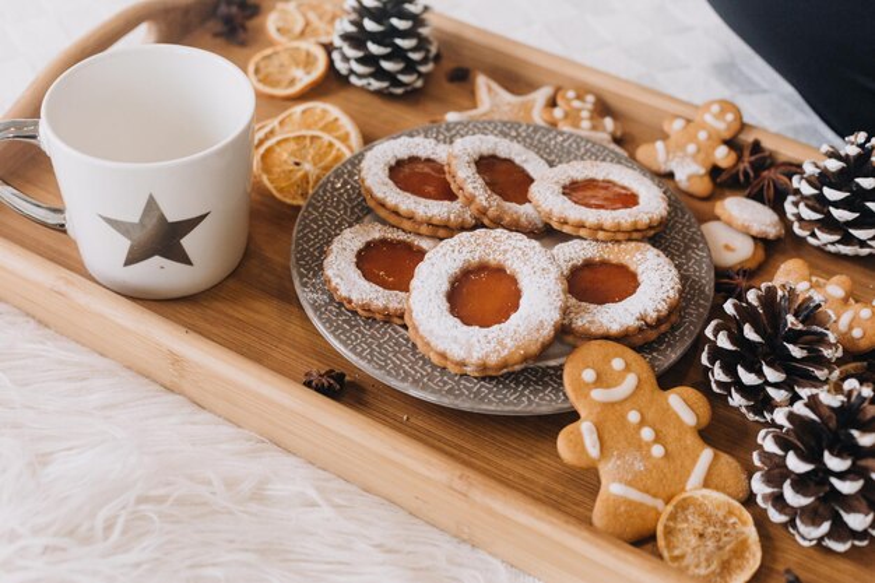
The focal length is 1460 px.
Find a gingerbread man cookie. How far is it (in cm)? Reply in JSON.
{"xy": [639, 439], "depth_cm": 56.4}
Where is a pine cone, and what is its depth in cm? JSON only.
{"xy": [821, 470], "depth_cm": 54.4}
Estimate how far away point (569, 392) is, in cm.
57.0
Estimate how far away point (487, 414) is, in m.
0.59
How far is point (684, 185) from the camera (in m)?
0.69
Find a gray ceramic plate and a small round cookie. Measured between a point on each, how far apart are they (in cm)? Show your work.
Gray ceramic plate: at (393, 340), depth ≈ 59.0 cm
Small round cookie: at (485, 302), depth ≈ 59.0 cm
Gap across the image ≈ 4.0 cm
Depth gap = 59.0 − 59.0 = 0.0 cm
Straight-line distance = √(gap across the image² + depth gap²) = √(4.0² + 0.0²) = 4.0 cm
